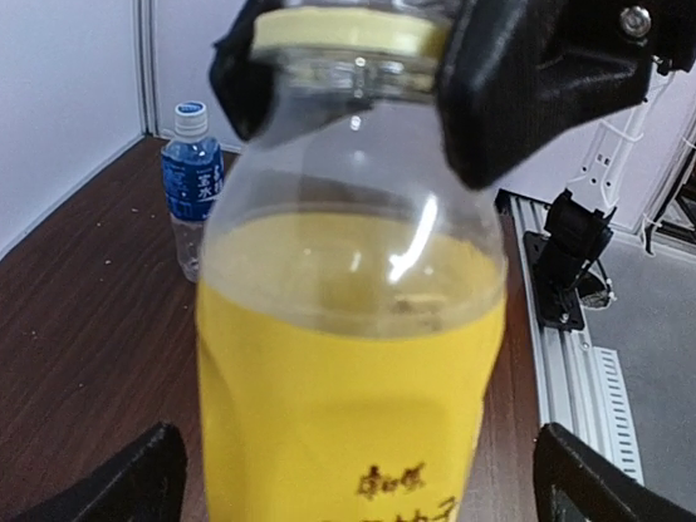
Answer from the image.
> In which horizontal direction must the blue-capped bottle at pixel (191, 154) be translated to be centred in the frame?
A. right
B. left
A
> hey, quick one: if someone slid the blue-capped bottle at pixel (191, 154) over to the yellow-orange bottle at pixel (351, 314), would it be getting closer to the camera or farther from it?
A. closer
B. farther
A
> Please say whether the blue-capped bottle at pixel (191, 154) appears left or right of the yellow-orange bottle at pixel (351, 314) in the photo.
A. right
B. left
B
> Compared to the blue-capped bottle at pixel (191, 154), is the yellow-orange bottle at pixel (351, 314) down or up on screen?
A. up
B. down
B
